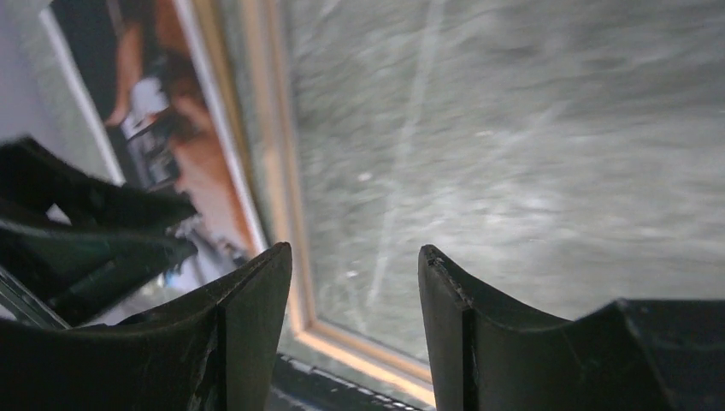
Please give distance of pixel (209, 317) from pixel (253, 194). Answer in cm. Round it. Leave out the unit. 31
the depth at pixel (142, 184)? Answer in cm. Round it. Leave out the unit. 50
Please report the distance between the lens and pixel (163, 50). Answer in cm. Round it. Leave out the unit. 37
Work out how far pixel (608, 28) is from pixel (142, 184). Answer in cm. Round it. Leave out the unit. 53
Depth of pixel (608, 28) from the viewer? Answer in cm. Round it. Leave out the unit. 17
